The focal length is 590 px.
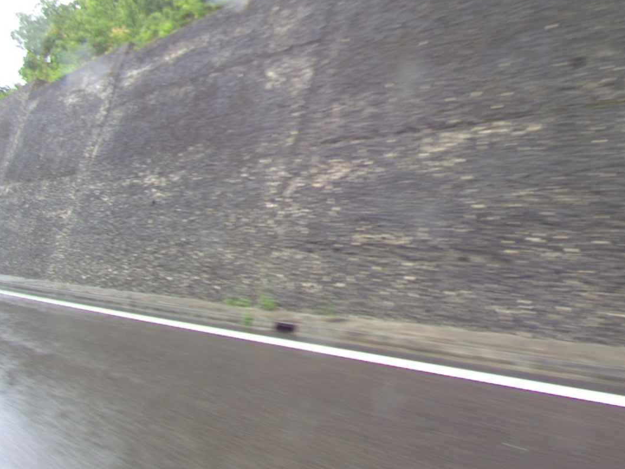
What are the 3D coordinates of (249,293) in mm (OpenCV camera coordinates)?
(-1109, 1031, 10918)

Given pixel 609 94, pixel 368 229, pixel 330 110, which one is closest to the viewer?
pixel 609 94

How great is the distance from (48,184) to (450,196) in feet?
54.1

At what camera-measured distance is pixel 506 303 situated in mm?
7183

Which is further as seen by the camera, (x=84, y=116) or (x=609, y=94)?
(x=84, y=116)

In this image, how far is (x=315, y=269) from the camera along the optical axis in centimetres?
987

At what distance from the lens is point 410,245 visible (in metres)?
8.50

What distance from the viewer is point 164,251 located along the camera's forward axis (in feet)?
44.3

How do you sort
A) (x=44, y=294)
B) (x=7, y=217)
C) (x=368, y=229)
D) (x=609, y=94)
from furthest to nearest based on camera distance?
(x=7, y=217) → (x=44, y=294) → (x=368, y=229) → (x=609, y=94)

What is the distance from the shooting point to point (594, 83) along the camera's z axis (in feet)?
23.2

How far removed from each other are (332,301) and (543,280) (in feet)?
11.4

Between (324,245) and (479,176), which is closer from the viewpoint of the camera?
(479,176)

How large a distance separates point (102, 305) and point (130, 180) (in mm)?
3979

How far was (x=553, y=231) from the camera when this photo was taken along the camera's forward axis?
6.96m

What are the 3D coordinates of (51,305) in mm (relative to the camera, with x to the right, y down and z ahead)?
(-5720, 1514, 13721)

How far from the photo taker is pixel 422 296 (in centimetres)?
812

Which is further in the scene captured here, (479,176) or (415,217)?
(415,217)

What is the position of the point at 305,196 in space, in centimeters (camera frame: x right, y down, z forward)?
(-10, -66, 1046)

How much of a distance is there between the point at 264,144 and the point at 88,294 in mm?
6065

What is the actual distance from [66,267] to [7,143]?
12.2 m

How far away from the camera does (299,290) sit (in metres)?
9.91

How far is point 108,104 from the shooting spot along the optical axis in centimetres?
1886

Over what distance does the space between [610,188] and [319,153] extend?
525 centimetres
